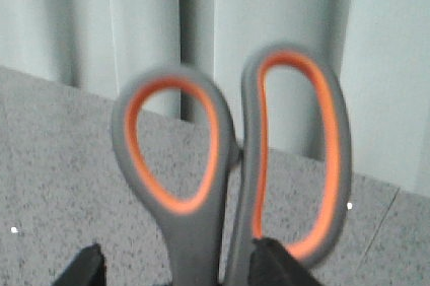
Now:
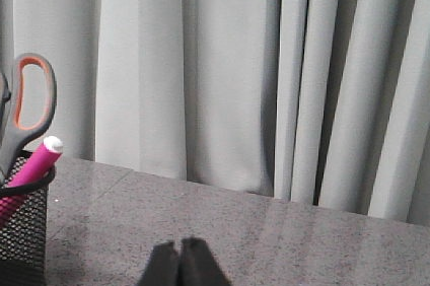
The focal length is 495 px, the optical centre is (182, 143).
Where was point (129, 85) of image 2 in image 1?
[415, 48]
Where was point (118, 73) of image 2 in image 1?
[394, 25]
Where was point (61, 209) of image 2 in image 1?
out of view
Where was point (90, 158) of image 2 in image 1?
[321, 153]
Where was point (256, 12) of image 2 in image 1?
out of view
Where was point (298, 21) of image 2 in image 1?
out of view
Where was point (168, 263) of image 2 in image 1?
on the gripper
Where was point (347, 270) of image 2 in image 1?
out of view
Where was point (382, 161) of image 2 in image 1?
out of view
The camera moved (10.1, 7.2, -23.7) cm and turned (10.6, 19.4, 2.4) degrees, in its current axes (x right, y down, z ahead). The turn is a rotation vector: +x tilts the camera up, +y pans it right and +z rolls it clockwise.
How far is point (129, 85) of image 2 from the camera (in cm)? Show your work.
Match in image 1: (415, 48)
Lens distortion: small
Corrected for the turn = (415, 48) rotated by (-10.6, -19.4, -2.4) degrees = (228, 140)
Disparity in x = 228 - 129 = 99 px
Pixels from centre = 228 - 182 = 46 px
Depth = (focal length · move right - pixels from centre · move ahead) / disparity = (495 · 10.1 - 46 · (-23.7)) / 99 = (4999.5 - (-1090.2)) / 99 = 6089.7 / 99 = 61.5 cm
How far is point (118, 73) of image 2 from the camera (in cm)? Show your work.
Match in image 1: (394, 25)
Lens distortion: small
Corrected for the turn = (394, 25) rotated by (-10.6, -19.4, -2.4) degrees = (209, 120)
Disparity in x = 209 - 118 = 91 px
Pixels from centre = 209 - 182 = 27 px
Depth = (focal length · move right - pixels from centre · move ahead) / disparity = (495 · 10.1 - 27 · (-23.7)) / 91 = (4999.5 - (-639.9)) / 91 = 5639.4 / 91 = 62.0 cm
